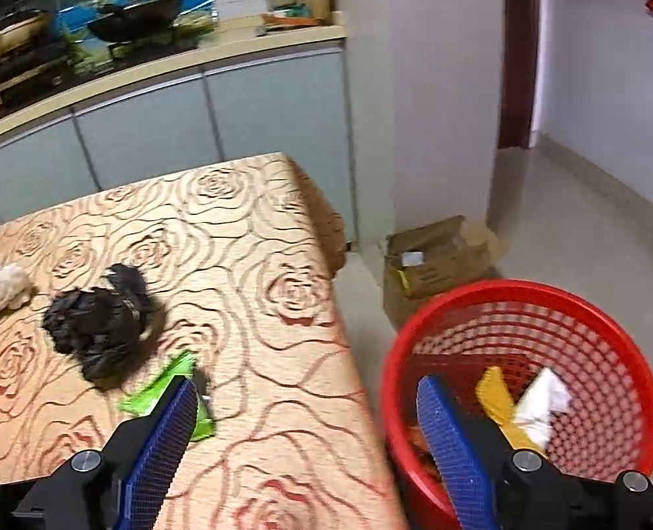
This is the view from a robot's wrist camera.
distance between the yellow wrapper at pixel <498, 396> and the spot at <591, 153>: 2039 mm
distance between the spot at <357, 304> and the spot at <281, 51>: 772 mm
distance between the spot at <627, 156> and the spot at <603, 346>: 1881 mm
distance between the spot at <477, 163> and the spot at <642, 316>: 812 mm
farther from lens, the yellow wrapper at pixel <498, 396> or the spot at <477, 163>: the spot at <477, 163>
